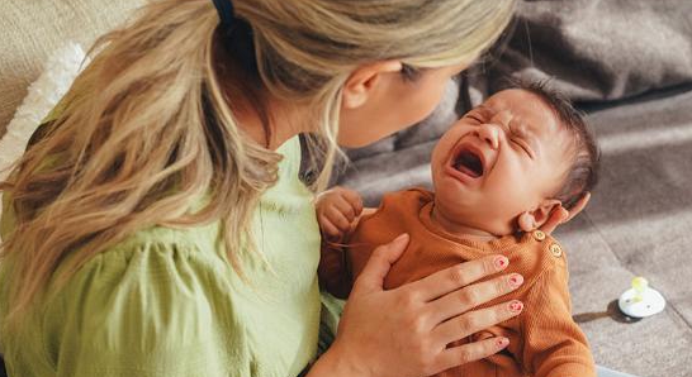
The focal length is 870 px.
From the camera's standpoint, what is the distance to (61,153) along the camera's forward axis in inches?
36.0

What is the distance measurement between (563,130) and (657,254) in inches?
19.5

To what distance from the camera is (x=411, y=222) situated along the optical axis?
1.21 meters

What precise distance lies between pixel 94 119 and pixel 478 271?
19.6 inches

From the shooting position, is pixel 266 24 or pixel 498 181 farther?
pixel 498 181

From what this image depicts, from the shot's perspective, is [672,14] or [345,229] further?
[672,14]

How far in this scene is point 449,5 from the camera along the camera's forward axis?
83 centimetres

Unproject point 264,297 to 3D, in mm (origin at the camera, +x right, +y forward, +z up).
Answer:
(-88, 936, -118)

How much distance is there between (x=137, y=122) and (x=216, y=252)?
5.9 inches

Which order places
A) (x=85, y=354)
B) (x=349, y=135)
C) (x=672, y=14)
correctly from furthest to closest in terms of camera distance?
1. (x=672, y=14)
2. (x=349, y=135)
3. (x=85, y=354)

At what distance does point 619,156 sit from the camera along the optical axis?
178 cm

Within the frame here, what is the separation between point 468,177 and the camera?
117 centimetres

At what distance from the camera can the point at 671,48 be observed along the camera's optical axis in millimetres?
1881

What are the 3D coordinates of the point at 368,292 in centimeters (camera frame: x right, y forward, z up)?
(3, 109, -13)

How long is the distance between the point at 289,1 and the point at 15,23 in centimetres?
55

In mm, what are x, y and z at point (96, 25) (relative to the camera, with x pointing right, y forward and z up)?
(-350, 1243, 229)

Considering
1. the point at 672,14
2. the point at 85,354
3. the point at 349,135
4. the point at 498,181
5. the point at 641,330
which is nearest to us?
the point at 85,354

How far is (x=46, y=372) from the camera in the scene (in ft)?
2.88

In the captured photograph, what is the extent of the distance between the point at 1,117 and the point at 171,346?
544mm

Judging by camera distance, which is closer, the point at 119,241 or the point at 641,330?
the point at 119,241

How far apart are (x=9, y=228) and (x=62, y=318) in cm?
18

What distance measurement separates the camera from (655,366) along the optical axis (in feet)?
4.49

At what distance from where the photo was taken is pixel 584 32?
1799 millimetres
